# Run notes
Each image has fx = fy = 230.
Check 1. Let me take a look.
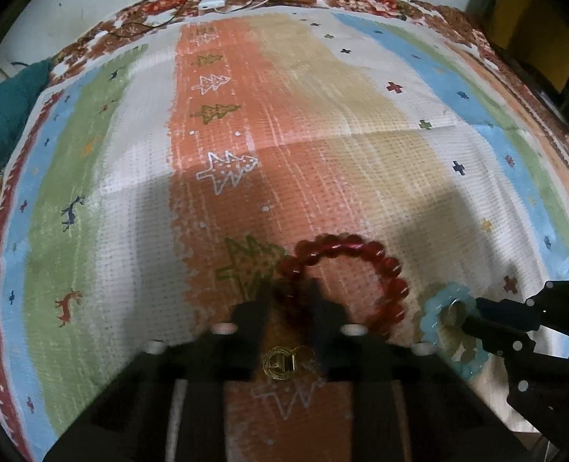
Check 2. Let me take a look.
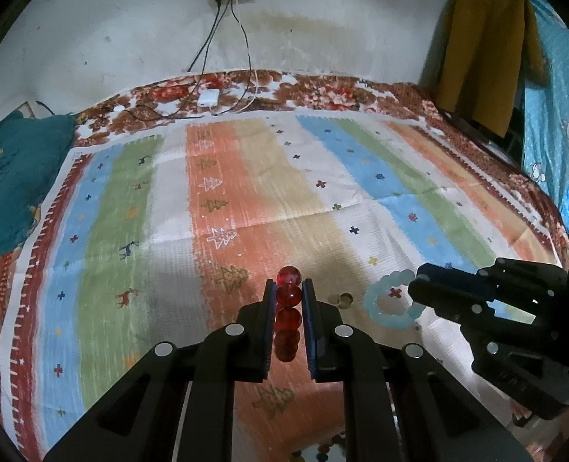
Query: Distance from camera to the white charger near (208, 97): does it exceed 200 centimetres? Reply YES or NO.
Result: NO.
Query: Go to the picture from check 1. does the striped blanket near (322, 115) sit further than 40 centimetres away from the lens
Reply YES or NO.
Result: NO.
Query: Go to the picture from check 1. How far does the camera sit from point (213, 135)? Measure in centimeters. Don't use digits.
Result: Sixteen centimetres.
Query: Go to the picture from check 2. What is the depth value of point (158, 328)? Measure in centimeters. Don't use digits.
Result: Twenty-one centimetres.
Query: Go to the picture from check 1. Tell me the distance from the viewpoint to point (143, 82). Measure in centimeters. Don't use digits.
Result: Twenty centimetres.
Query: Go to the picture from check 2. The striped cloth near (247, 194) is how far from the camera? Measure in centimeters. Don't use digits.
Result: Thirty-eight centimetres.
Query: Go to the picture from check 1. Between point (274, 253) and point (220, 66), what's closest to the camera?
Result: Point (274, 253).
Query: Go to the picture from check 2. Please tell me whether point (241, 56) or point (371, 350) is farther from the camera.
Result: Point (241, 56).
